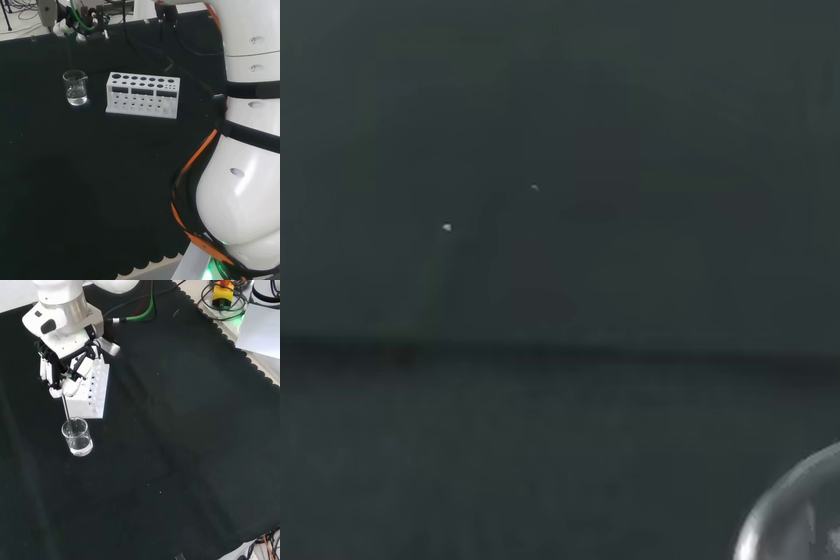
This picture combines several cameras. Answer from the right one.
Which one is closer to the lens, the spot at (567,256) or the spot at (824,388), in this image? Use a full sentence.
Answer:
Checking the spot at (567,256) against the spot at (824,388), the one with less depth is the spot at (824,388).
what depth is the spot at (435,102) at
Use a full sentence.
Answer:
Measured from the camera, the spot at (435,102) is 56.6 cm away.
Length of the straight line joining the spot at (435,102) and the spot at (621,322)? Use a full sentence.
Answer:
Measured point to point, the spot at (435,102) and the spot at (621,322) are 18.0 cm apart.
The spot at (491,174) and the spot at (281,23): which of them is farther from the lens? Use a full sentence.
Answer:
For the spot at (491,174) versus the spot at (281,23), the deeper object is the spot at (281,23).
